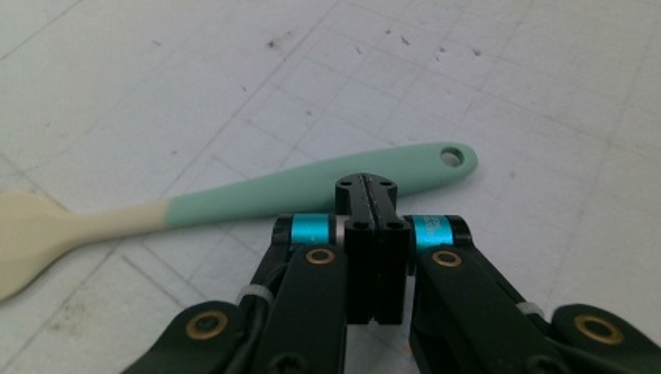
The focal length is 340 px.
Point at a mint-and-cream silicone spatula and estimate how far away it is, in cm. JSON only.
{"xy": [44, 229], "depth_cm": 12.3}
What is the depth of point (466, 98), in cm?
13.4
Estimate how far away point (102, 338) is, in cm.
10.4
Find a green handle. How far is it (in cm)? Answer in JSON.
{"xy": [295, 190], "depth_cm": 10.4}
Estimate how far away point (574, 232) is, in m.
0.108
